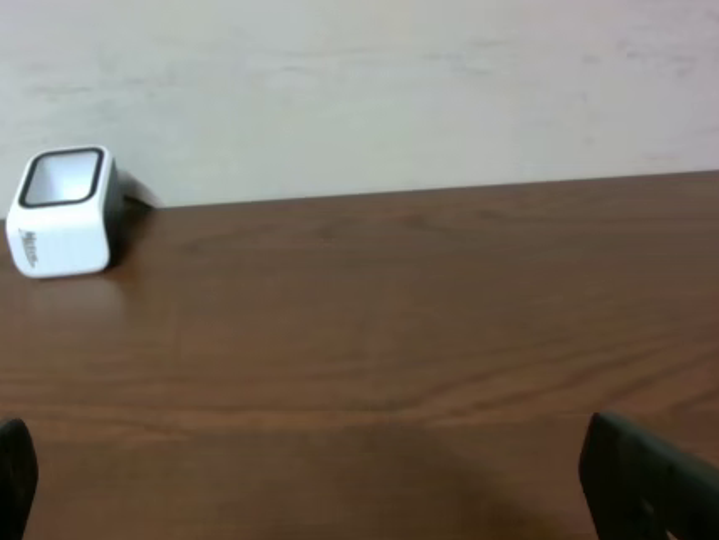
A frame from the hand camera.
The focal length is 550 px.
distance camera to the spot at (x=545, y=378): 36.3 cm
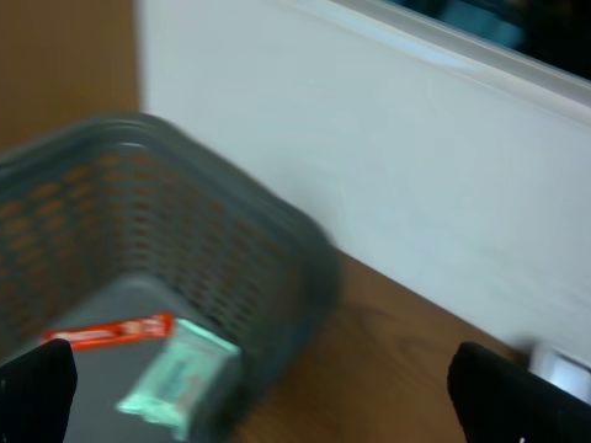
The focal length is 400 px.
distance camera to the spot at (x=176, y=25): 59.8 cm
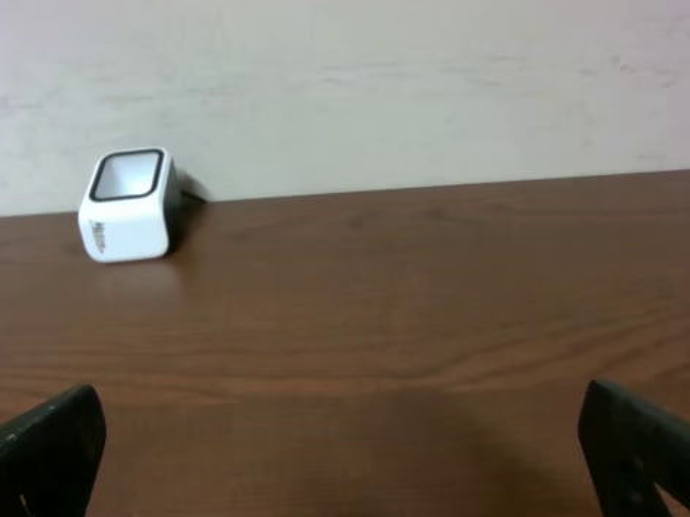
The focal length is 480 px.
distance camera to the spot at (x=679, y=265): 43.7 cm
